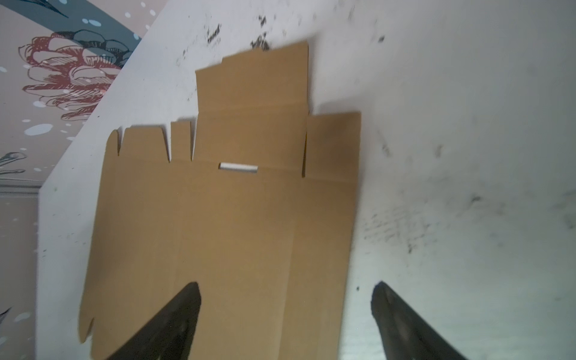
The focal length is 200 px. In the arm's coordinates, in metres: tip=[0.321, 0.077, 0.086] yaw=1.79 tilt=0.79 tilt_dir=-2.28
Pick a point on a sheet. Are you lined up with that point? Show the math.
Sheet: pixel (233, 218)
Spot straight below the gripper: (335, 257)
Gap right in the image ≈ -0.110 m
Gap up in the image ≈ 0.026 m
Image right, in the arm's axes = (cos(yaw), sin(yaw)) = (cos(1.79), sin(1.79)) = (-0.217, 0.976)
Image up, in the arm's axes = (-sin(yaw), cos(yaw)) = (-0.976, -0.217)
Move = gap right * image right + gap up * image up = -0.110 * (-0.217, 0.976) + 0.026 * (-0.976, -0.217) = (-0.002, -0.113) m
Target = tip + move = (0.321, 0.077) + (-0.002, -0.113) = (0.319, -0.036) m
Distance to move = sqrt((-0.002)^2 + (-0.113)^2) = 0.113 m
Lined up (within 0.02 m)? 0.113 >= 0.02, so no
